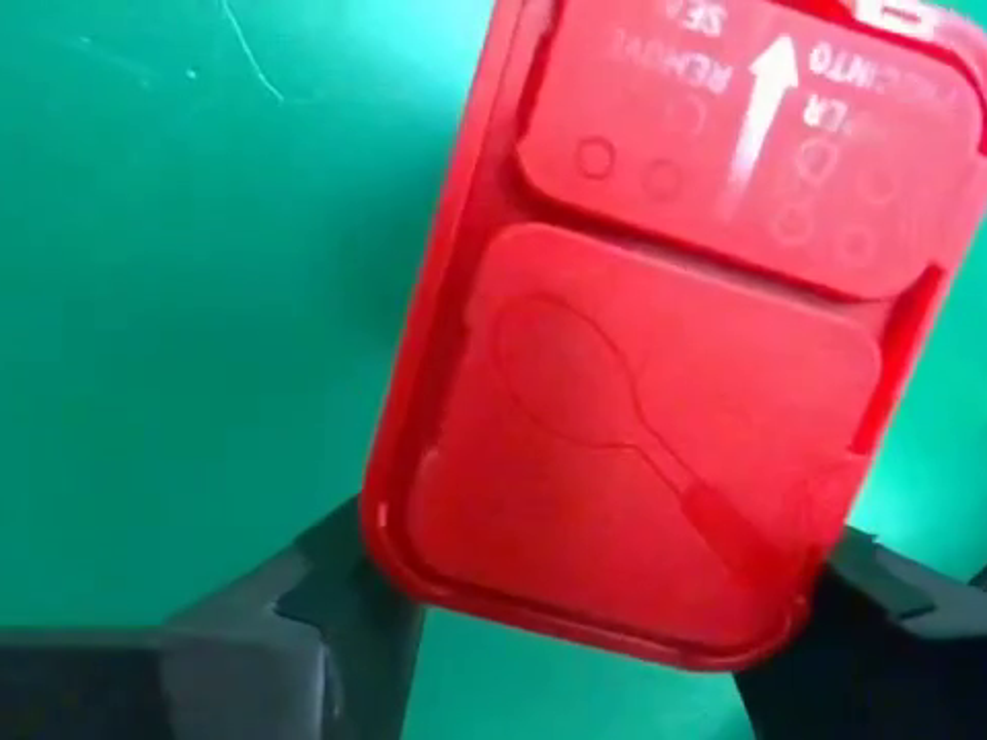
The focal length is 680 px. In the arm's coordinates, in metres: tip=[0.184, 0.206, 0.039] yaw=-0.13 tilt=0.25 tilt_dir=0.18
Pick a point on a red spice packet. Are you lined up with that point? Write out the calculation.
Red spice packet: at (675, 327)
Where the gripper would land: (561, 485)
Offset right in the picture ≈ -0.004 m
Offset up in the picture ≈ 0.035 m
Picture right, in the arm's axes = (cos(yaw), sin(yaw)) = (cos(-0.13), sin(-0.13)) = (0.992, -0.130)
Picture up, in the arm's axes = (-sin(yaw), cos(yaw)) = (0.130, 0.992)
Move = offset right * picture right + offset up * picture up = -0.004 * (0.992, -0.130) + 0.035 * (0.130, 0.992) = (0.001, 0.035) m
New position = tip + move = (0.184, 0.206) + (0.001, 0.035) = (0.185, 0.241) m
Length of the move = sqrt(0.001^2 + 0.035^2) = 0.035 m
Lined up (within 0.02 m)? 0.035 >= 0.02, so no
